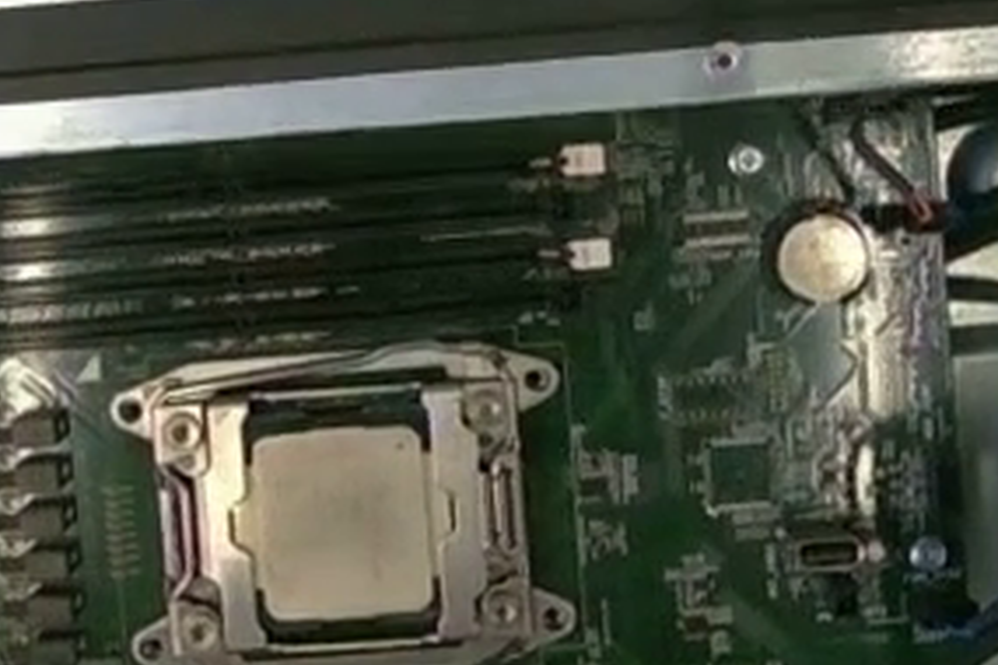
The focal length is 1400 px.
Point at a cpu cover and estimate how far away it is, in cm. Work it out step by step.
Position in the image: (187, 498)
Edge pixels: (161, 530), (524, 501)
Size in pixels = √((524 − 161)² + (530 − 501)²) = 364 px
Physical size ≈ 8.3 cm
Distance = focal length × physical size / size in pixels = 1400 × 8.3 / 364 = 31.9 cm
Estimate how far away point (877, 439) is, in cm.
32.1
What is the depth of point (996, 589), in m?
0.334
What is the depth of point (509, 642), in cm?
31.8
